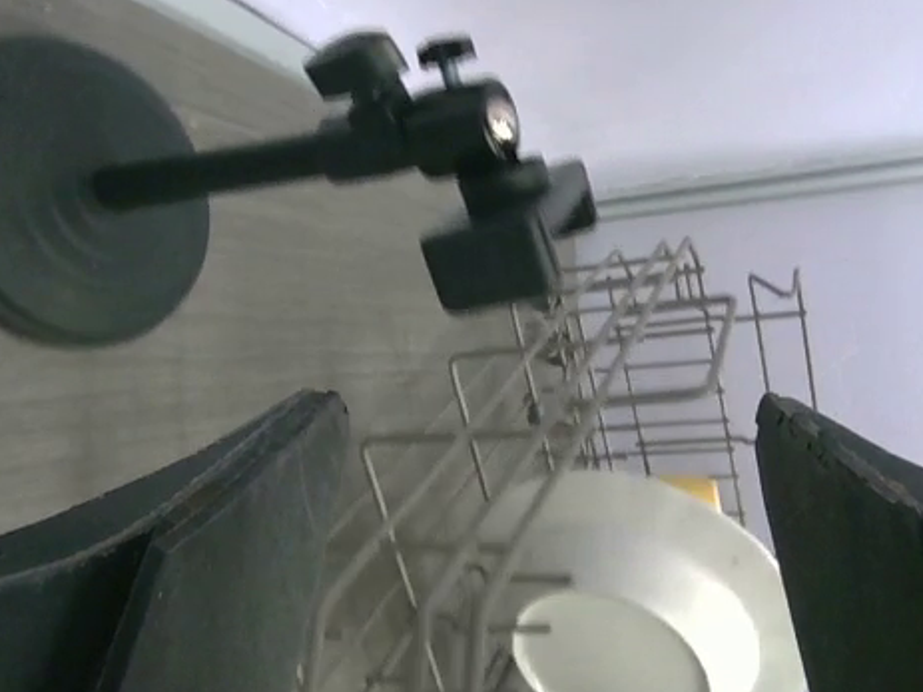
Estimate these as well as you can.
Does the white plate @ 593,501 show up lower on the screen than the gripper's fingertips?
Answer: yes
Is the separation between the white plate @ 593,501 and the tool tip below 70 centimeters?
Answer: yes
